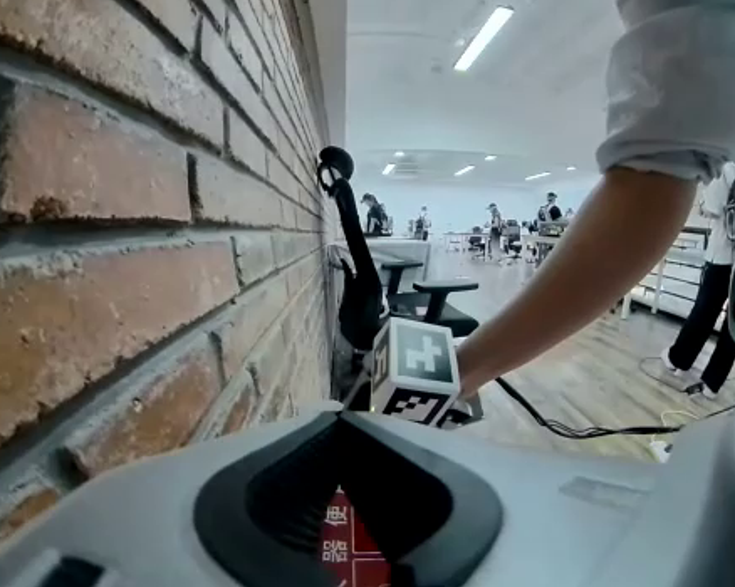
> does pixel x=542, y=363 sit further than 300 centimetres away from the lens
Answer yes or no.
No.
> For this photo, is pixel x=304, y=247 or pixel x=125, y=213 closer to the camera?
Pixel x=125, y=213.
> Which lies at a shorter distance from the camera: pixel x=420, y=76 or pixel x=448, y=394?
Pixel x=448, y=394.
